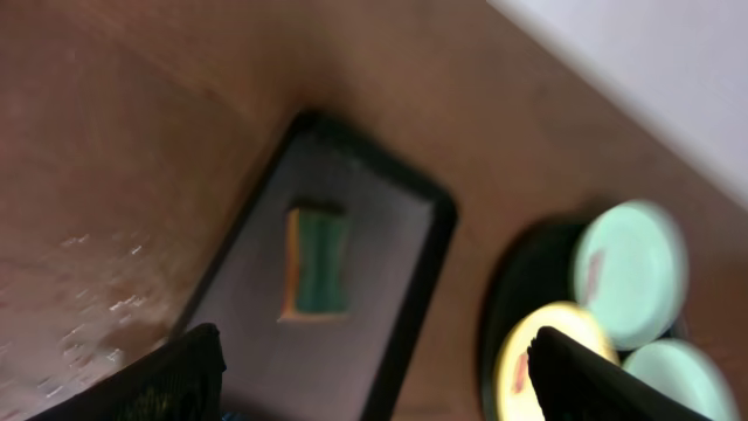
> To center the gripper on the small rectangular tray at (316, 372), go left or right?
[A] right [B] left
[B]
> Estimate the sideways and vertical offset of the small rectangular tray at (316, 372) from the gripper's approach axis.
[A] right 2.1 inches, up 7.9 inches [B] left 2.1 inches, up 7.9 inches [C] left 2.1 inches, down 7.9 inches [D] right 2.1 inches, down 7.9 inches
[C]
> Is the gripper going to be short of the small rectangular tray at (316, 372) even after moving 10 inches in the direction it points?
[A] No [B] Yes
[A]
